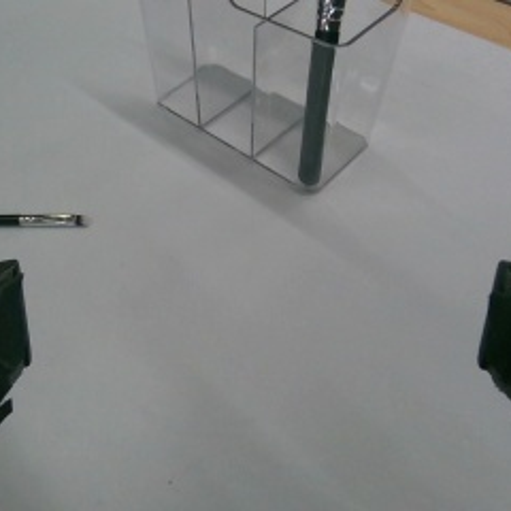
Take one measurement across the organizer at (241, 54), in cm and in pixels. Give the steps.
Physical size ≈ 13.1 cm
Opposite edges: (158, 95), (382, 95)
Size in the image = 382 - 158 = 224 px
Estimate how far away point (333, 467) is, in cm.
17.2
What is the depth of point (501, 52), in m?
0.315
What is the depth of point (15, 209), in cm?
25.5
